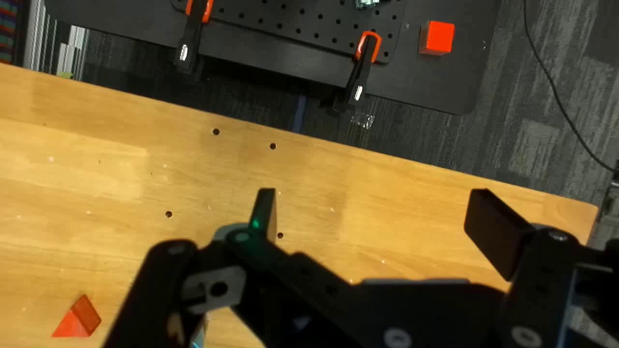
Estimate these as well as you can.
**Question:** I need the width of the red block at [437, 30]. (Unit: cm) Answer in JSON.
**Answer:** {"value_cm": 4.5}

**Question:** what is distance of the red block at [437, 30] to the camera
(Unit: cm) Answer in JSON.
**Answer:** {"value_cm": 50.0}

